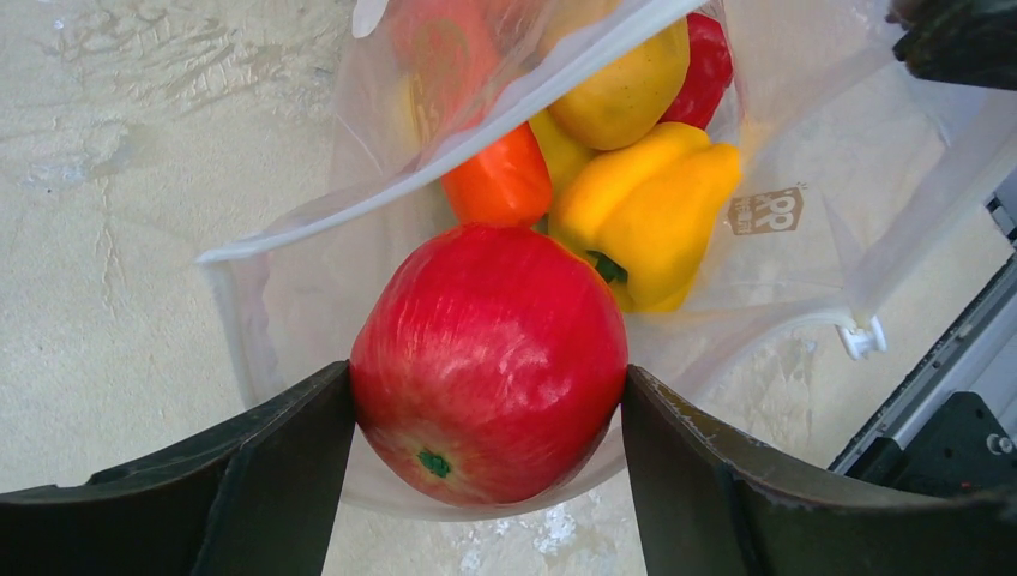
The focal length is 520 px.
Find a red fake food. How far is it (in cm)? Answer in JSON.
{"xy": [487, 349], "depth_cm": 11.5}
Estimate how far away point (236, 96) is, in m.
0.25
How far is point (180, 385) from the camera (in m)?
0.23
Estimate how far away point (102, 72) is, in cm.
23.7
